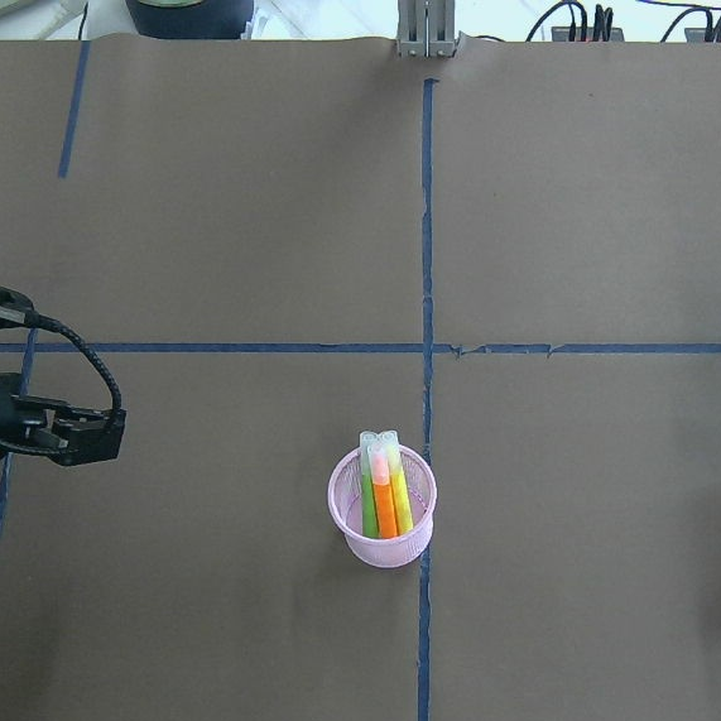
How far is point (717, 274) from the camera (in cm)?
93.5
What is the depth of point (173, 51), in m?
1.03
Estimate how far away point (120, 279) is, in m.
0.92
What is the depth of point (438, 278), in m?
0.93
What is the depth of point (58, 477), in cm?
84.5
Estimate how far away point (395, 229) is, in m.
0.95
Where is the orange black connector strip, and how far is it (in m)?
(572, 33), 1.133 m
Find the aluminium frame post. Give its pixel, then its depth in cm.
(423, 28), 99.2 cm
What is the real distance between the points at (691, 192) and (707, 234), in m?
0.06
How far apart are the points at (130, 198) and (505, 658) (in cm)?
63.1
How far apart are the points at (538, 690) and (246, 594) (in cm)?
27.8
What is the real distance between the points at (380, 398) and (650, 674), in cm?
36.7
